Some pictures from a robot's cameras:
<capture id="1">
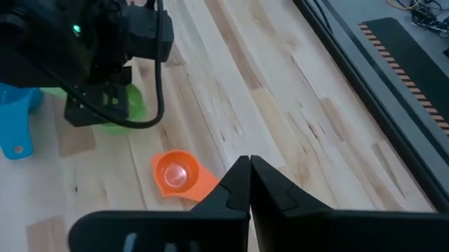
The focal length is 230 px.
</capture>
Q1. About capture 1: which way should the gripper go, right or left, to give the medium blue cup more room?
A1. Right

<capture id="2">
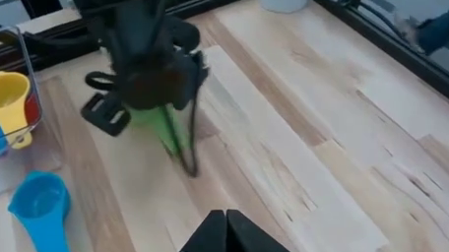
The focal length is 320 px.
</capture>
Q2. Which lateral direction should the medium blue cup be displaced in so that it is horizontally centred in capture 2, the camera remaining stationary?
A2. Right

